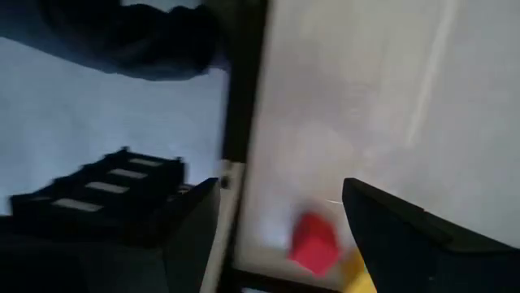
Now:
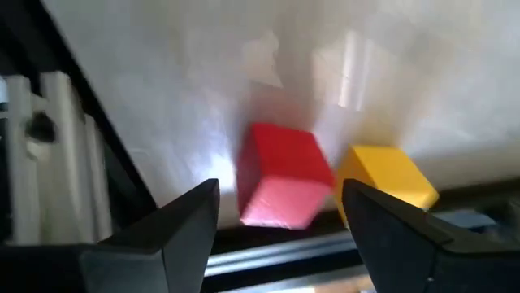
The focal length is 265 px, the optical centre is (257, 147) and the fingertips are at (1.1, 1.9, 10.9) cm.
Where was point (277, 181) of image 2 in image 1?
[315, 239]
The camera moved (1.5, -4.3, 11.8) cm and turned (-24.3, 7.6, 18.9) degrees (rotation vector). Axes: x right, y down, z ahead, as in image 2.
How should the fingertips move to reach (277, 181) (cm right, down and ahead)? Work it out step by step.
Same point in image 1: (315, 239)
Lens distortion: small
With the camera's turn undone = (315, 239) rotated by (24.3, -7.6, -18.9) degrees = (285, 108)
Shift in y = 108 − 181 = -73 px
Pixels from centre = 108 − 147 = -39 px
Depth = (focal length × move down − pixels from centre × move ahead) ÷ shift = (265 × (-4.3) − (-39) × 11.8) ÷ (-73) = (-1139.5 − (-460.2)) ÷ (-73) = -679.3 ÷ (-73) = 9.3 cm
Right of the camera = (x − centre x) × depth ÷ focal length = (277 − 257) × 9.3 ÷ 265 = 0.7 cm
Down from the camera = (y − centre y) × depth ÷ focal length = (181 − 147) × 9.3 ÷ 265 = 1.2 cm
Offset = (right, down, depth) − fingertips = (0.7, 1.2, 9.3) − (1.1, 1.9, 10.9) = (-0.4, -0.7, -1.6) cm
Would the fingertips close on that exact spot? maybe
